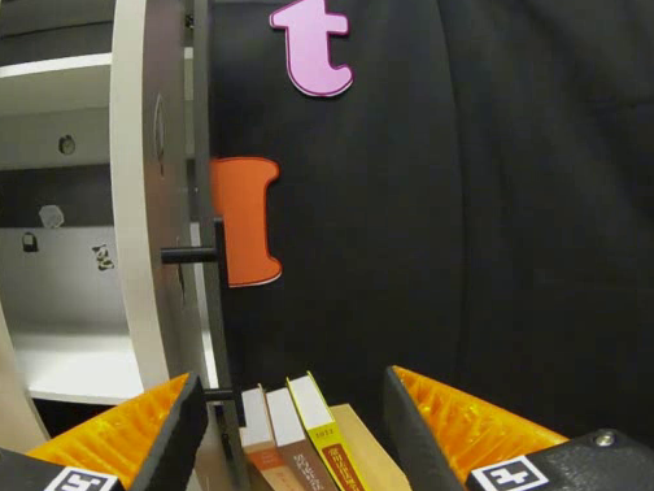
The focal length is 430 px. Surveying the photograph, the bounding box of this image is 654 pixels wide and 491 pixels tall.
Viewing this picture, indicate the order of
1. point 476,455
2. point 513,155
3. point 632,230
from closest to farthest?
point 476,455
point 632,230
point 513,155

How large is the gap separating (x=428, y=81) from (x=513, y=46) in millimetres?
236

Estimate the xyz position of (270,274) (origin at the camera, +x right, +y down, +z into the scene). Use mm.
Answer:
(-125, 76, 922)

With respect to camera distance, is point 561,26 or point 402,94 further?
point 402,94

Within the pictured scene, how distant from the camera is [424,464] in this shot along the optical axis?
9.9cm

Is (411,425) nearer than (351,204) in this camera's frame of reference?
Yes

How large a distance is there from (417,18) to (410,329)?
2.901ft

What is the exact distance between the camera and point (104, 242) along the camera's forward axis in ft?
2.277

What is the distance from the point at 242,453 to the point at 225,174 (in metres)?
0.611

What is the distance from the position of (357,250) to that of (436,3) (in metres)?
0.769

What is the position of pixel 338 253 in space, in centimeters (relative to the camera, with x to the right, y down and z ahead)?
(2.5, 2.2, 94.0)

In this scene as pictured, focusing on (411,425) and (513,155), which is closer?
(411,425)

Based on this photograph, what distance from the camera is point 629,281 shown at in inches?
24.11

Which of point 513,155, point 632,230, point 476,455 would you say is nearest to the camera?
point 476,455

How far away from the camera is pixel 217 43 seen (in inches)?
31.69

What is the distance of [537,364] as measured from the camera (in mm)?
811

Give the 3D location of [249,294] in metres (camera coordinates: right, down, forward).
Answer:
(-0.171, 0.127, 0.921)

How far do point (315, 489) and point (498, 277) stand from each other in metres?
0.644

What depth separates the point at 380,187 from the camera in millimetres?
936

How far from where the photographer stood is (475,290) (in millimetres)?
983

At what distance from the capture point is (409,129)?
92.7cm

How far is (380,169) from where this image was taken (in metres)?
0.931

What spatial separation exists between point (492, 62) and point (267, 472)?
101.9 cm
